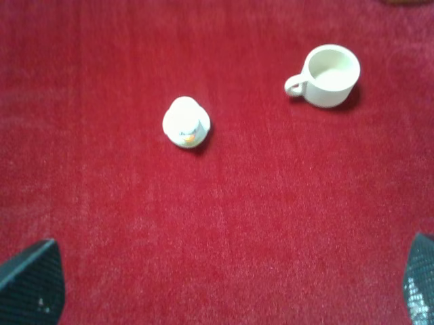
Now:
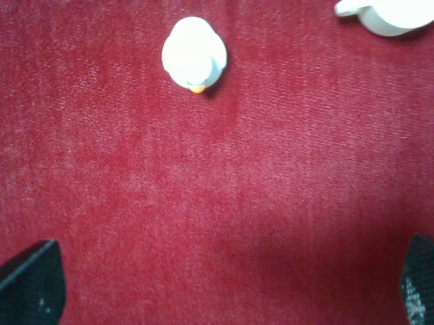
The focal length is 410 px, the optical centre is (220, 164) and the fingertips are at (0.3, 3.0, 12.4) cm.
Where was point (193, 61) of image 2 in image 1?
[185, 116]
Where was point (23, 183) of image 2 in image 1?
[43, 229]
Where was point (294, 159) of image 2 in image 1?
[271, 198]
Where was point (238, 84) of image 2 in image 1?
[220, 145]
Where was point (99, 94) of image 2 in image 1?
[113, 157]
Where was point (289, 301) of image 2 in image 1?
out of view
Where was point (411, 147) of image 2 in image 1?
[365, 184]
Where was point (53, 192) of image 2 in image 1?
[67, 236]
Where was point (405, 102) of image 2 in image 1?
[351, 152]
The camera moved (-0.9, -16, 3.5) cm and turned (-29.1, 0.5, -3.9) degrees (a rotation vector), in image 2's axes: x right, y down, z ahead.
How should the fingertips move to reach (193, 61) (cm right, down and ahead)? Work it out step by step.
Match in image 1: (185, 116)
Lens distortion: small
Corrected for the turn = (185, 116) rotated by (29.1, -0.5, 3.9) degrees = (185, -135)
Disparity in y = -135 − 61 = -196 px
Pixels from centre = -135 − 164 = -299 px
Depth = (focal length × move down − pixels from centre × move ahead) ÷ disparity = (410 × (-16) − (-299) × 3.5) ÷ (-196) = (-6560 − (-1046.5)) ÷ (-196) = -5513.5 ÷ (-196) = 28.1 cm
Right of the camera = (x − centre x) × depth ÷ focal length = (193 − 220) × 28.1 ÷ 410 = -1.9 cm
Down from the camera = (y − centre y) × depth ÷ focal length = (61 − 164) × 28.1 ÷ 410 = -7.1 cm
From the fingertips = (right, down, depth) − fingertips = (-1.9, -7.1, 28.1) − (0.3, 3.0, 12.4) = (-2.2, -10.1, 15.7) cm
Is that point where the fingertips would close? no
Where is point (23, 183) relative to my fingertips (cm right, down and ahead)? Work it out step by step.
Match in image 1: (43, 229)
Lens distortion: small
Corrected for the turn = (43, 229) rotated by (29.1, -0.5, 3.9) degrees = (31, 0)
Disparity in y = 0 − 183 = -183 px
Pixels from centre = 0 − 164 = -164 px
Depth = (focal length × move down − pixels from centre × move ahead) ÷ disparity = (410 × (-16) − (-164) × 3.5) ÷ (-183) = (-6560 − (-574)) ÷ (-183) = -5986 ÷ (-183) = 32.7 cm
Right of the camera ≈ -15.5 cm
Down from the camera ≈ 1.4 cm
From the fingertips = (right, down, depth) − fingertips = (-15.5, 1.4, 32.7) − (0.3, 3.0, 12.4) = (-15.8, -1.6, 20.3) cm
Is that point where the fingertips would close? no
